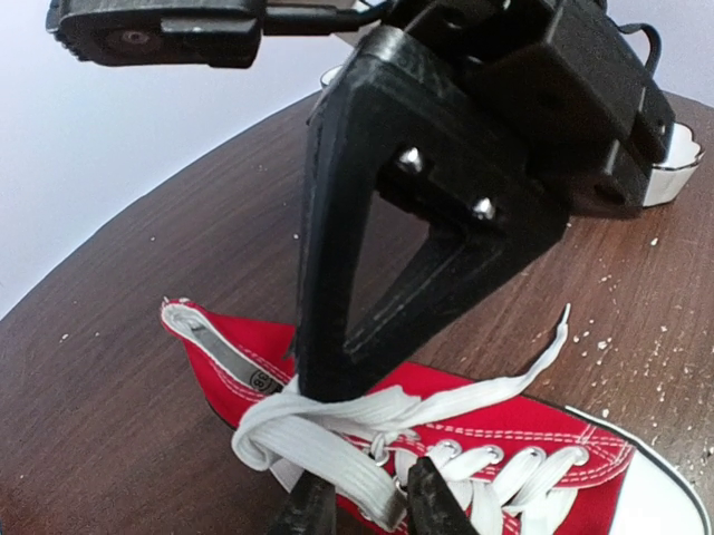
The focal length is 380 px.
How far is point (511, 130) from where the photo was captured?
7.6cm

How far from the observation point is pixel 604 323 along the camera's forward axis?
18.3cm

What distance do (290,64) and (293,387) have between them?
588mm

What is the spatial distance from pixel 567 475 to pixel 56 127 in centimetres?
58.2

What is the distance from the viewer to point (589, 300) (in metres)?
0.196

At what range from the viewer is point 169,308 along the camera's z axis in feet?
0.501

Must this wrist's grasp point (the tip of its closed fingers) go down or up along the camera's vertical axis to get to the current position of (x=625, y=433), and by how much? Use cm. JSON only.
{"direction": "down", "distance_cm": 1.9}

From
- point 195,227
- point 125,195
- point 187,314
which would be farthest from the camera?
point 125,195

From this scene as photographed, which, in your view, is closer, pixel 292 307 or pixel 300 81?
pixel 292 307

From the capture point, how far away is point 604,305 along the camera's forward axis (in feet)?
0.627

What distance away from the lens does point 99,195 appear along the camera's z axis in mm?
418

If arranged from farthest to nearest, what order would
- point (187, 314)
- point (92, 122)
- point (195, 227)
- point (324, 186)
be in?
point (92, 122) → point (195, 227) → point (187, 314) → point (324, 186)

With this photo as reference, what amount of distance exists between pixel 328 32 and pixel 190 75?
1.589 feet

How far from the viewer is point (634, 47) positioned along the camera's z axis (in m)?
0.393

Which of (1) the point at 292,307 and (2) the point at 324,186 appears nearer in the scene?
(2) the point at 324,186

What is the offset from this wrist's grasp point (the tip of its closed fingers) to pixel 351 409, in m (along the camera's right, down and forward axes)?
(-0.005, -0.017, 0.007)

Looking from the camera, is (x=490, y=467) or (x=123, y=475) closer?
(x=490, y=467)

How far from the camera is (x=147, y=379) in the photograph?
226mm

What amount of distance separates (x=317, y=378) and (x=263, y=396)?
49 millimetres

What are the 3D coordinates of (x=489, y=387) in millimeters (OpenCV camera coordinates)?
(48, 43, 139)

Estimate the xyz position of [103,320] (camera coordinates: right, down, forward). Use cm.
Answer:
(-23.8, 3.7, 28.1)

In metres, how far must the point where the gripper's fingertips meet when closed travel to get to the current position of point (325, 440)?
0.017

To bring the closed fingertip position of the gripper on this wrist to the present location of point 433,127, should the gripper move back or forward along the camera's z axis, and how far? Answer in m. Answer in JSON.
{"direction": "back", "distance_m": 0.022}

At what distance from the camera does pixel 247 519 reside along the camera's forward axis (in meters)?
0.153

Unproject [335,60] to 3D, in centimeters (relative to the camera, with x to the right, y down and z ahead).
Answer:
(-5.6, -38.5, 58.5)

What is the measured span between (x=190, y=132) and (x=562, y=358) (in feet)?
1.744

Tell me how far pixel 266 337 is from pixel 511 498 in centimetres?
12.3
